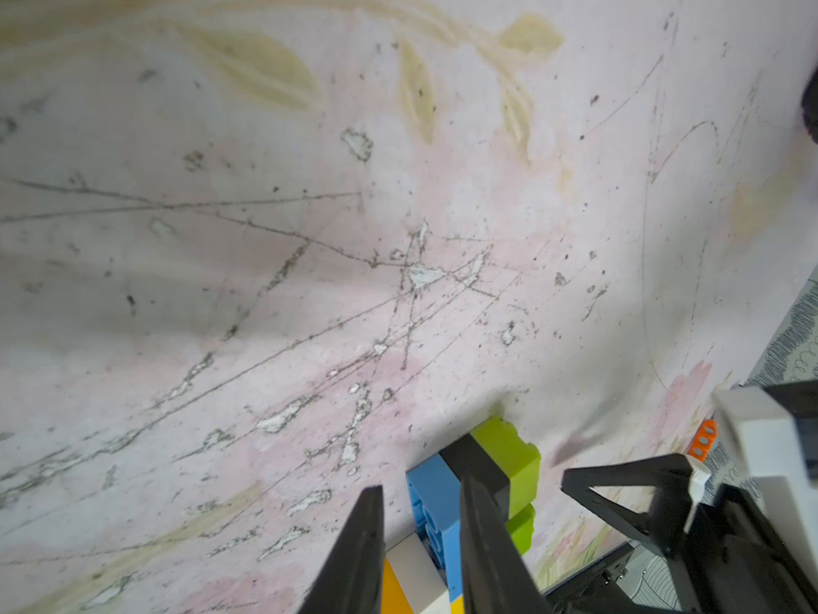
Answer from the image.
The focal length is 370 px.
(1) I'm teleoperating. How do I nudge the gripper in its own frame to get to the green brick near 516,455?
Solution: 45 millimetres to the right, then 56 millimetres down, then 65 millimetres forward.
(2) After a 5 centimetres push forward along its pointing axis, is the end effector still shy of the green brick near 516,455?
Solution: Yes.
